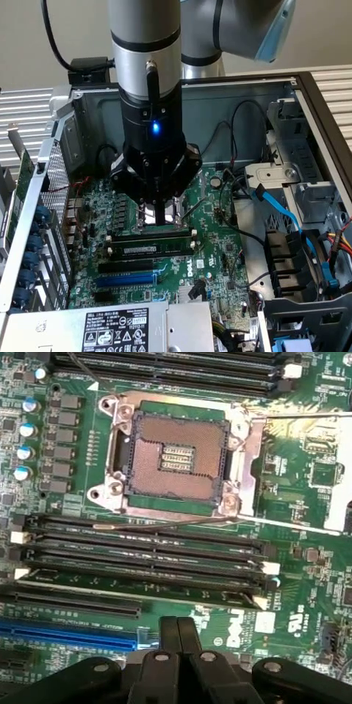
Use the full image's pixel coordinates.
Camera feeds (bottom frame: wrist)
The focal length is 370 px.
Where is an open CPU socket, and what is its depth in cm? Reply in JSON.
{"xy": [172, 454], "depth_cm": 22.8}
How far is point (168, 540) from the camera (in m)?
0.228
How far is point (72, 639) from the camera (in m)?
0.222
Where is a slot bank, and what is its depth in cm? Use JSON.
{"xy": [141, 542], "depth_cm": 22.8}
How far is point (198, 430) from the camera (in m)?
0.226
